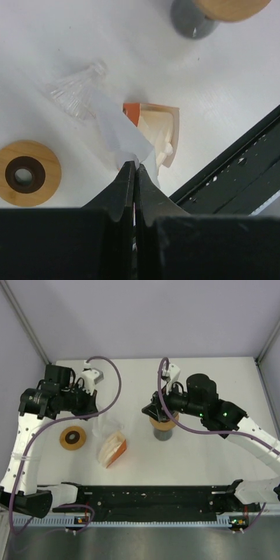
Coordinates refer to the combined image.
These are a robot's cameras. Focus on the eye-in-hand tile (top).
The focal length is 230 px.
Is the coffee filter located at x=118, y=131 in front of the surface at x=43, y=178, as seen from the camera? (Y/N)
Y
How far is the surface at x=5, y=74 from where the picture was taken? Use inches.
14.9
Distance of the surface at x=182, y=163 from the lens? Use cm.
44.7
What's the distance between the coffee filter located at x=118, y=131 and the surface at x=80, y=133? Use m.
0.272
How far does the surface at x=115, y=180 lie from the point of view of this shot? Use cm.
11.0
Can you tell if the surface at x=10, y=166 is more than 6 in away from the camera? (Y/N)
Y
